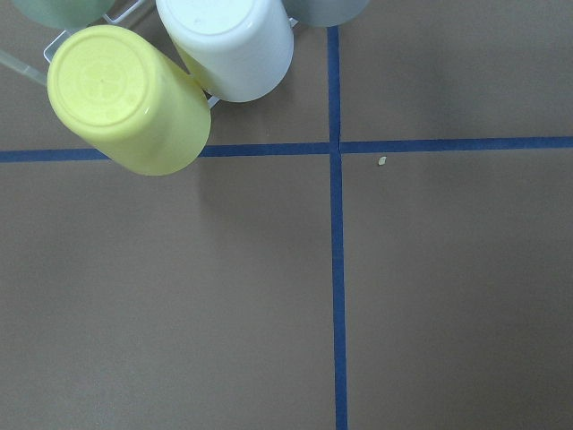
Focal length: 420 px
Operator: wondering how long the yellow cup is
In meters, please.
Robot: 0.097 m.
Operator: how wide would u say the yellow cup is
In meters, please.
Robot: 0.057 m.
